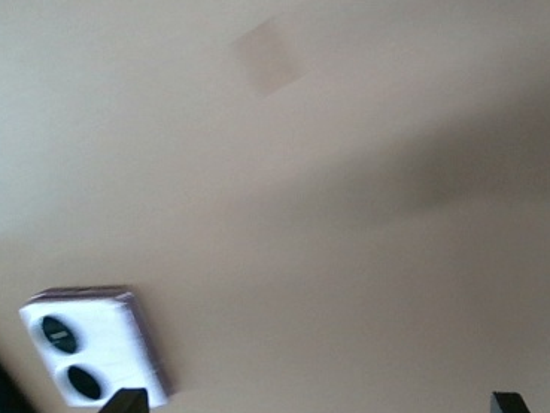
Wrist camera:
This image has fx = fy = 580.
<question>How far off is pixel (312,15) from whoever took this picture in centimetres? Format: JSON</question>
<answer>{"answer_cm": 25.3}</answer>
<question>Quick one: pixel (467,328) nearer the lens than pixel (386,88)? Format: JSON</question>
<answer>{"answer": false}</answer>
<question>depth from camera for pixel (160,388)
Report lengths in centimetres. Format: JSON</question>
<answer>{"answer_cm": 39.3}</answer>
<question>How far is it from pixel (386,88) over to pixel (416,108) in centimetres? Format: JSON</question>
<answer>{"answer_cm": 1.6}</answer>
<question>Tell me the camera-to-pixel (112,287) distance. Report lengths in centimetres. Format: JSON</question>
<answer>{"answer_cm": 37.7}</answer>
